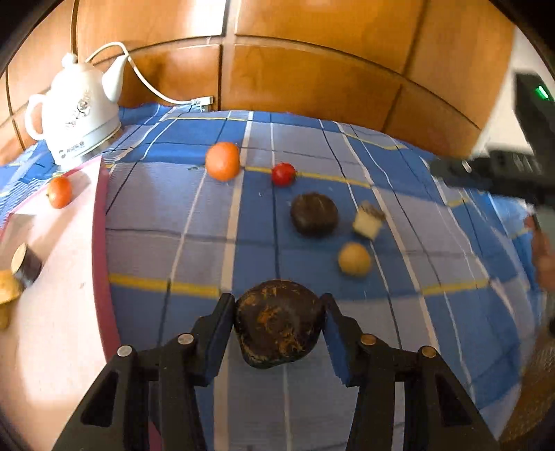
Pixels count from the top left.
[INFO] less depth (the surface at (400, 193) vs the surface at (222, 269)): surface at (222, 269)
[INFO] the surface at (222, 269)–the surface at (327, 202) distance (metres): 0.11
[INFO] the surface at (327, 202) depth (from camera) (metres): 0.18
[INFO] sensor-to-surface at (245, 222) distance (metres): 0.18
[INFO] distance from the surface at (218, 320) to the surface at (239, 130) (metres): 0.30
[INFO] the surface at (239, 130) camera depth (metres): 0.30
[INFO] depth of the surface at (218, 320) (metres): 0.09
